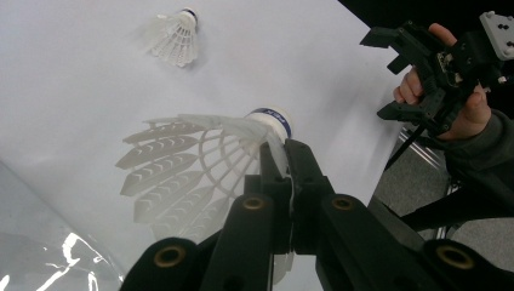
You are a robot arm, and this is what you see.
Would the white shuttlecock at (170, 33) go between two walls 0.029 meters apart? No
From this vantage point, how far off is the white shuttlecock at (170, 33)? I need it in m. Roughly 0.344 meters
